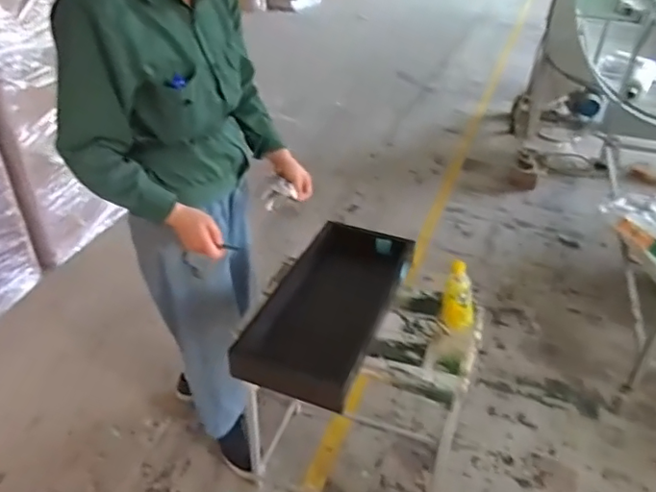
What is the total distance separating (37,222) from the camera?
88.88 inches

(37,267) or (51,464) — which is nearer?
(51,464)

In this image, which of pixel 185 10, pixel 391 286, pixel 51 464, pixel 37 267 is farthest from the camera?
pixel 37 267

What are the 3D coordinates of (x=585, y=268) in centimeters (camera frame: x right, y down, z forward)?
(108.3, 9.5, 234.9)

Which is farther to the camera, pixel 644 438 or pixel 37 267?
pixel 37 267

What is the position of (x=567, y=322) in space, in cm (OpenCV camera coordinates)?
(91.7, 29.2, 213.3)

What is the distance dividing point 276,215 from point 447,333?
5.760 feet

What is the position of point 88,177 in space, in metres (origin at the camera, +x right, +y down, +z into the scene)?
(-0.446, -0.128, 1.042)

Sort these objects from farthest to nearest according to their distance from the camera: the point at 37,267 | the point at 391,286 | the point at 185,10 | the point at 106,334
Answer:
1. the point at 37,267
2. the point at 106,334
3. the point at 391,286
4. the point at 185,10

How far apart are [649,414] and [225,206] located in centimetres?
157.2

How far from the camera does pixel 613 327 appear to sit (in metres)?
2.228

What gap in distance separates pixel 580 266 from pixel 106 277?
6.398 ft

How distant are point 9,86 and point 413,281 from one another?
5.602ft

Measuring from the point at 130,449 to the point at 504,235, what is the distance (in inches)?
73.62

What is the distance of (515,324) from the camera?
2.212 metres

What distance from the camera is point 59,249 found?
2411 mm

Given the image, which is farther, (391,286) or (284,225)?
(284,225)

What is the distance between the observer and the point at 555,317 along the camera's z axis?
7.103ft

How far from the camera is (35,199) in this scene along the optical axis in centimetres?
221.0

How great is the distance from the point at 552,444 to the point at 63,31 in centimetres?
168.3

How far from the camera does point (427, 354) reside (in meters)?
1.207

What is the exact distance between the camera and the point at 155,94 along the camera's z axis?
1.041 meters

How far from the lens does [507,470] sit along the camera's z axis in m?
1.658
